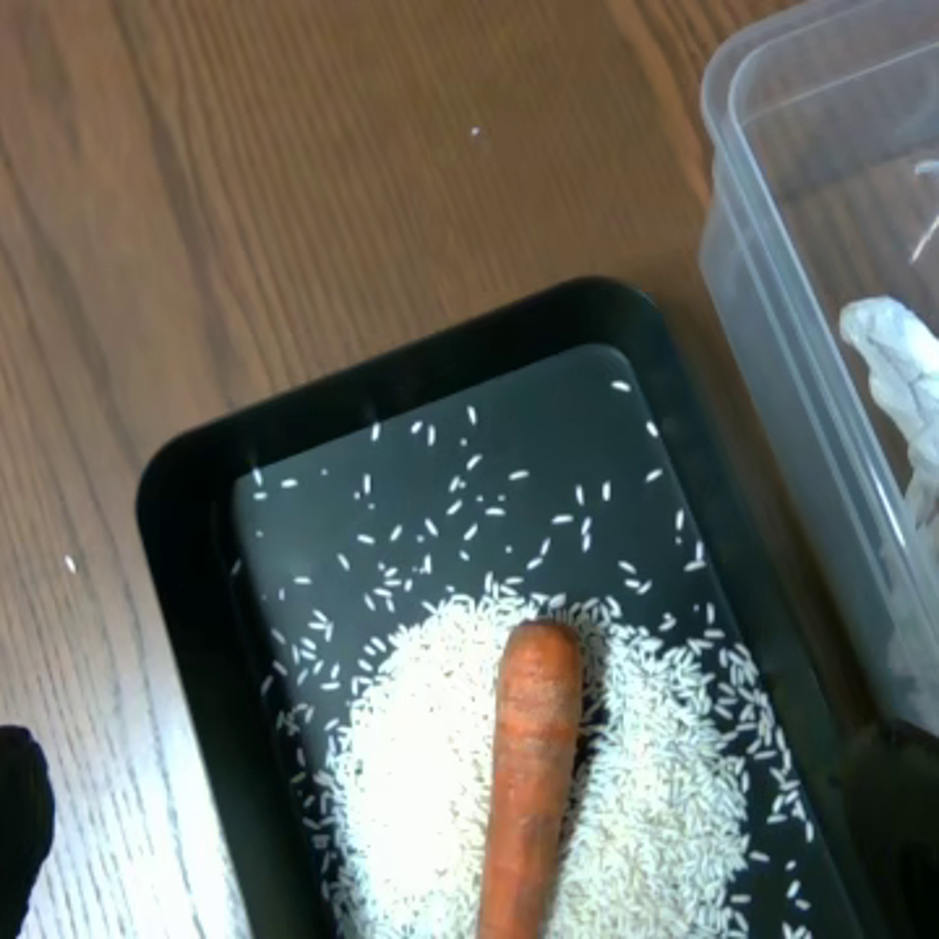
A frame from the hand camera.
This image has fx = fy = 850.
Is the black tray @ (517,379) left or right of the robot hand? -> Right, I think.
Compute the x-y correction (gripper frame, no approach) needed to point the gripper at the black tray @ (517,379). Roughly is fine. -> Shift 3 centimeters to the right and 3 centimeters down.
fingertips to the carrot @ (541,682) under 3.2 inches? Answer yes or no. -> No.
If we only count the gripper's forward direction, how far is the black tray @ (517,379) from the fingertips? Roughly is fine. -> 22 centimeters or so.
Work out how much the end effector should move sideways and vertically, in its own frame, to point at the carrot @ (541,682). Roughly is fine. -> To line the gripper up with the carrot @ (541,682) in its own frame, it should move 3 centimeters to the right and 10 centimeters down.
